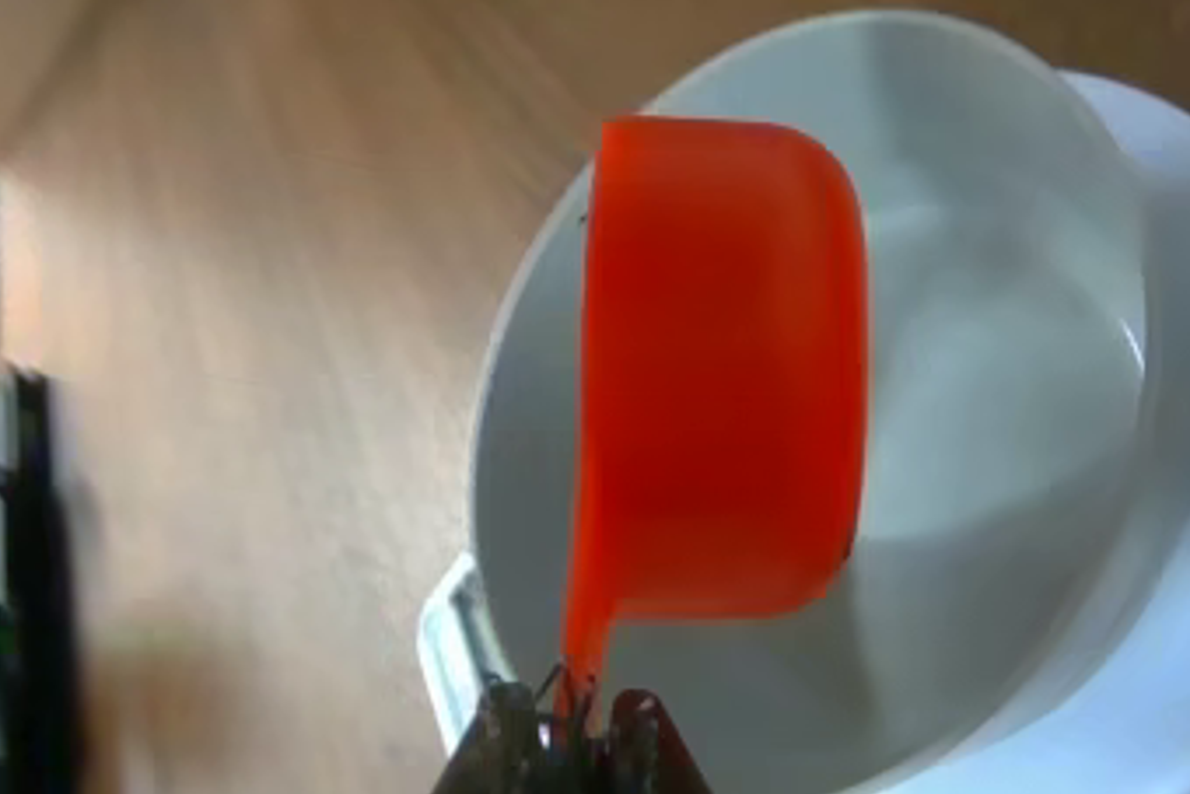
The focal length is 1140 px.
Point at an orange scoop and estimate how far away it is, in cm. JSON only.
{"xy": [722, 351], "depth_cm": 10.1}
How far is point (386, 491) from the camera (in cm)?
37.5
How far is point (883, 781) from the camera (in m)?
0.130
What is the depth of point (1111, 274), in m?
0.169
